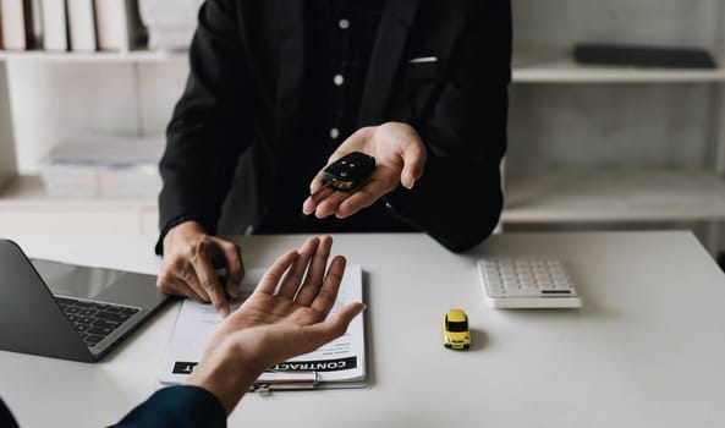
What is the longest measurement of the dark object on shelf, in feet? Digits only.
0.9
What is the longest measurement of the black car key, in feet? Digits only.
0.2
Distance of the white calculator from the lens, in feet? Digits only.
5.9
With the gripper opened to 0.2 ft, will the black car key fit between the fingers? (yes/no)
Yes
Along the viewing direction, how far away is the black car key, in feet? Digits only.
5.6
